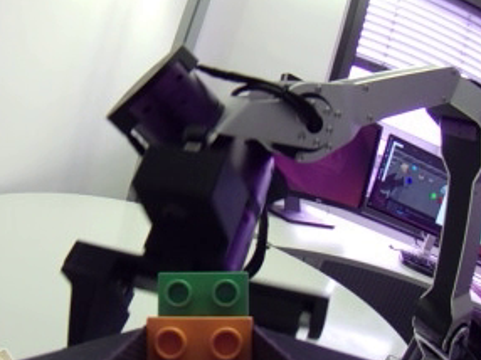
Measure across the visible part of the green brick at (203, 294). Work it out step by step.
Real size ≈ 2.9 cm
Edge pixels: (158, 294), (248, 294)
Size in pixels = 248 - 158 = 90 px
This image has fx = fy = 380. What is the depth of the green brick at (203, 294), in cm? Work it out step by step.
Distance from the camera = focal length * real size / size in pixels = 380 * 2.9 / 90 = 12.2 cm
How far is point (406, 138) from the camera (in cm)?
202.6
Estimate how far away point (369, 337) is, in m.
0.669
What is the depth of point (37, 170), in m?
0.950
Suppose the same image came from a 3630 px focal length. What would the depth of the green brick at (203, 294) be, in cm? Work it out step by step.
Distance from the camera = focal length * real size / size in pixels = 3630 * 2.9 / 90 = 117.0 cm
